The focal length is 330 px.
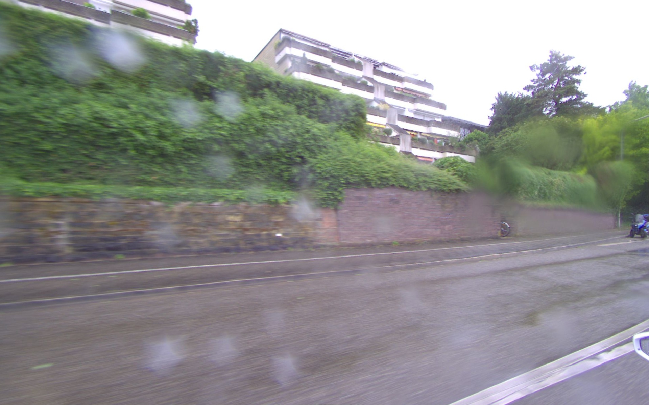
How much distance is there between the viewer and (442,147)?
32.0 m

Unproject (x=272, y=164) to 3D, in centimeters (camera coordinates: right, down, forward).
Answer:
(-169, -122, 1037)

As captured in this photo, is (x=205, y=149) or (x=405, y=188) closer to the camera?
(x=205, y=149)

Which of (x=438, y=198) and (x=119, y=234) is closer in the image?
(x=119, y=234)

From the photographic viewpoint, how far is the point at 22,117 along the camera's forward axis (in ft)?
24.3

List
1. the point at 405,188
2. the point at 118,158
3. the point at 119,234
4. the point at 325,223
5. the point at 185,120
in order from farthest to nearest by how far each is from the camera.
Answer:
1. the point at 405,188
2. the point at 325,223
3. the point at 185,120
4. the point at 118,158
5. the point at 119,234

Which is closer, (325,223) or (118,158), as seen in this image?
(118,158)

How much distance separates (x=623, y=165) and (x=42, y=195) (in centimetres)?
3521

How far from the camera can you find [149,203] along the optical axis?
808 cm

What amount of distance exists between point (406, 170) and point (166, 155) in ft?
25.8

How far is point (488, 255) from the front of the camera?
994 centimetres

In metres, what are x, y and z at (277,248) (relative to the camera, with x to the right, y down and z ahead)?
(-1.40, 1.21, 9.47)

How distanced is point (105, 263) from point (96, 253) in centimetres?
29

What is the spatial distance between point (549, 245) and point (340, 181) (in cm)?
825

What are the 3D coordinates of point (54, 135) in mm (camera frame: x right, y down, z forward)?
(-6305, -1539, 7698)

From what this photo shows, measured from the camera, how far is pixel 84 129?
7.85 m

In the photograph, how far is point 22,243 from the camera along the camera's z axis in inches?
266

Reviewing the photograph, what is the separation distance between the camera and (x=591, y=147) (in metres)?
31.9

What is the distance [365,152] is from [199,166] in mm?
5370

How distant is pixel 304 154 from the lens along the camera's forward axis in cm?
1052

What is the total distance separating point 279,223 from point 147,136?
13.3 feet

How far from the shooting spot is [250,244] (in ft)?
30.2

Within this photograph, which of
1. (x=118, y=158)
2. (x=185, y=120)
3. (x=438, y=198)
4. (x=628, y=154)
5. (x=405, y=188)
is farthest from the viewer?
(x=628, y=154)
